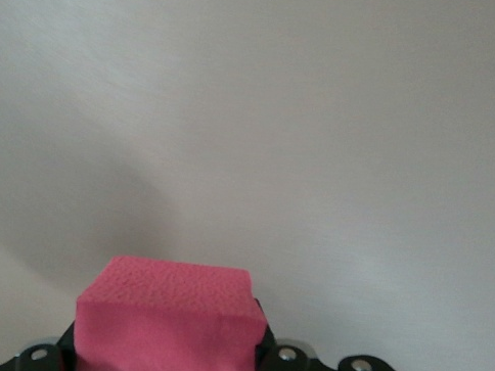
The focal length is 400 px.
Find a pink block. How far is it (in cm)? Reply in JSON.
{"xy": [169, 331], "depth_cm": 12.1}
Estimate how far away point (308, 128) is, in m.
0.244
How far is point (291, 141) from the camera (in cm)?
24.4
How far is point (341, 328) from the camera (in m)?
0.254
